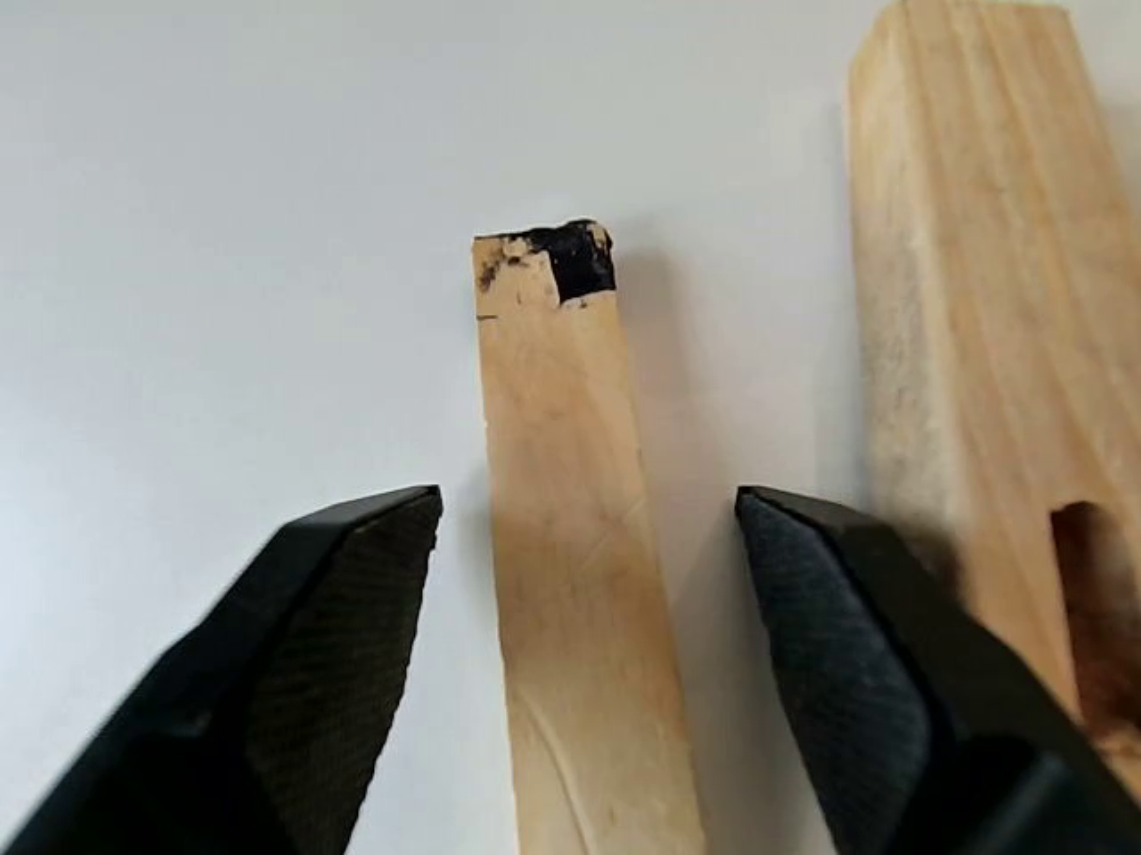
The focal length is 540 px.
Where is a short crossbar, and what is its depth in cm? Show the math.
Position in the image: (566, 535)
Opposite edges: (495, 555), (650, 536)
Apparent size = sqrt((650 - 495)^2 + (555 - 536)^2) = 156 px
Real size ≈ 2.5 cm
Distance = focal length * real size / apparent size = 540 * 2.5 / 156 = 8.7 cm
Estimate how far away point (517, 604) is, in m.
0.084
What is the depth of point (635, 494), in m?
0.087
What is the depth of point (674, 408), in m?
0.108
